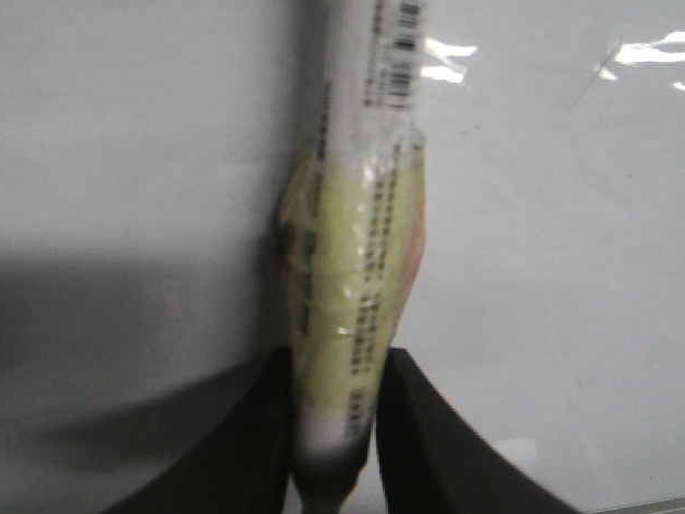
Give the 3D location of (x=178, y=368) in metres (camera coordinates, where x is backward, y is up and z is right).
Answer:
(-0.123, -0.025, -0.037)

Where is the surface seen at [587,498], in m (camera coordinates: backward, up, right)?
(-0.164, -0.070, 0.072)

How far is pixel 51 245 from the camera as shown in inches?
4.24

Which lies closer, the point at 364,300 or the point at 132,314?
the point at 364,300

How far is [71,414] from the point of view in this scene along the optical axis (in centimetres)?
12.3

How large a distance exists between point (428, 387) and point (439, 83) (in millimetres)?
58

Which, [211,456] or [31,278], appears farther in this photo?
[31,278]

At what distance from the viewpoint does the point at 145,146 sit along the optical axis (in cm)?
10.3

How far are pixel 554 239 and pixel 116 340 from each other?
0.099 metres

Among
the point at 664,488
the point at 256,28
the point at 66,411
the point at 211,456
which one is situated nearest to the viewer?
the point at 211,456

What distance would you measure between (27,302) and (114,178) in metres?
0.032

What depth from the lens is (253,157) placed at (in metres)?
0.107

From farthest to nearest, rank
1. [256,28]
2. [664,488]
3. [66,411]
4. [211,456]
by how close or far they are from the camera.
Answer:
[664,488], [66,411], [256,28], [211,456]

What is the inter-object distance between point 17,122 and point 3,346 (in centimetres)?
4.7

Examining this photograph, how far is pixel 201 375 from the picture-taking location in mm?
125

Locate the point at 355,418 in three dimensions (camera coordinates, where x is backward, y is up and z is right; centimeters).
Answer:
(-9.4, -2.7, 0.2)

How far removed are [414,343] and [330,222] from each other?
0.057 meters

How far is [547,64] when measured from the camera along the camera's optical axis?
10.8 centimetres

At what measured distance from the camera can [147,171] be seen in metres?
0.105

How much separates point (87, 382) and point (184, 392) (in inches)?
0.81

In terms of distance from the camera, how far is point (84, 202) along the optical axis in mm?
106

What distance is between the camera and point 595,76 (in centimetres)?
11.1
